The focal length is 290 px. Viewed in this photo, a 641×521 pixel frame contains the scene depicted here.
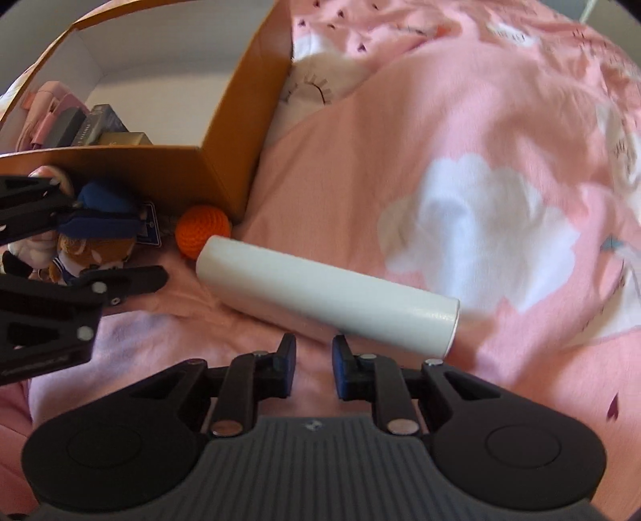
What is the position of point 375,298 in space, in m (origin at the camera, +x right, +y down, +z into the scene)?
(0.029, 0.013, 0.134)

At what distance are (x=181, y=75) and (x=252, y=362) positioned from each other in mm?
305

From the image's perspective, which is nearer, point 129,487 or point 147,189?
point 129,487

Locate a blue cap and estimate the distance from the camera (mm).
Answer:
[96, 236], 147 mm

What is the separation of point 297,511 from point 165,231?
0.207m

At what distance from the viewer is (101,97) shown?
25.2cm

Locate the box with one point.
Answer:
[224,152]

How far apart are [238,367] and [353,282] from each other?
72 millimetres

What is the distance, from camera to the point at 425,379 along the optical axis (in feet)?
0.268

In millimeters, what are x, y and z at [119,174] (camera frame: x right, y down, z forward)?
(-118, -58, 154)

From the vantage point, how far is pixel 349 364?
0.308ft

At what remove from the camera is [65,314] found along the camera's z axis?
11.5cm

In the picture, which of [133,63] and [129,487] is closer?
[129,487]

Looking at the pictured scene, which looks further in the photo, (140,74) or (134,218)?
(140,74)

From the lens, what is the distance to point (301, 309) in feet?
0.468

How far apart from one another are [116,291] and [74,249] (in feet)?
0.143

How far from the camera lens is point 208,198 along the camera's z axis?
0.173m

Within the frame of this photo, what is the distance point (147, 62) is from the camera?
0.253 m

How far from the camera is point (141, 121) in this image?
0.240 m
